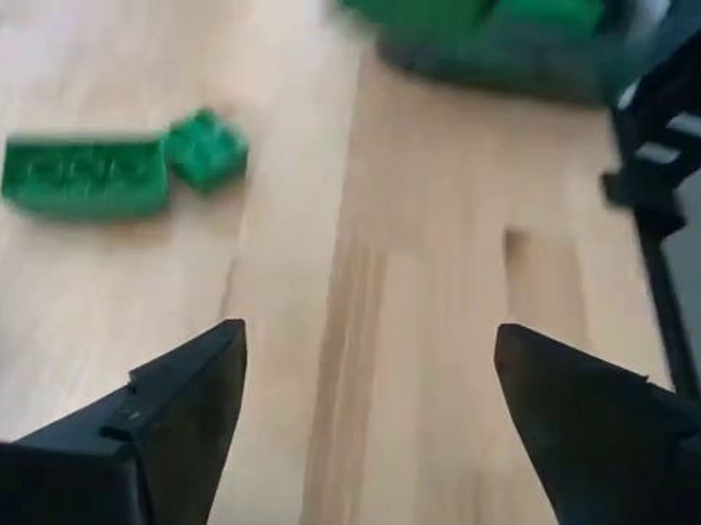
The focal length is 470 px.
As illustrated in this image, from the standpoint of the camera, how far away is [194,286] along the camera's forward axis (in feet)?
0.676

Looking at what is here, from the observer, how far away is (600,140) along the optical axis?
33.2 centimetres

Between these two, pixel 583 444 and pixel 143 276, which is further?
pixel 143 276

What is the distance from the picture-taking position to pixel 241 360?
0.328ft

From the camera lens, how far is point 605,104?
348 millimetres

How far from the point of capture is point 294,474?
0.181 m

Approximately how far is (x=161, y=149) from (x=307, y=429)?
138mm

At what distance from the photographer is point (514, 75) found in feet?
1.040

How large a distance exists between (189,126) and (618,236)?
0.253 metres

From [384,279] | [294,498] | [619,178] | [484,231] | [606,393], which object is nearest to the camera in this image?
[606,393]

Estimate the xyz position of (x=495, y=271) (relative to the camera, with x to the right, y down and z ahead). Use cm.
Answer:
(7.7, 0.5, 25.4)

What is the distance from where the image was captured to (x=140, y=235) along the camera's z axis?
0.690ft

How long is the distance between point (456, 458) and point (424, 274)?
0.286 ft

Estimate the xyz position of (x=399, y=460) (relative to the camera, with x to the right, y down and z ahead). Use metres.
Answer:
(0.020, 0.082, 0.194)

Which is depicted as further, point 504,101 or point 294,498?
point 504,101

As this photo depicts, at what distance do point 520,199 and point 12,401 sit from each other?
0.885 feet

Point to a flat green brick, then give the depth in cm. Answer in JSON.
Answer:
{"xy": [86, 174], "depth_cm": 19.7}

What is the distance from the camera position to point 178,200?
22.4cm
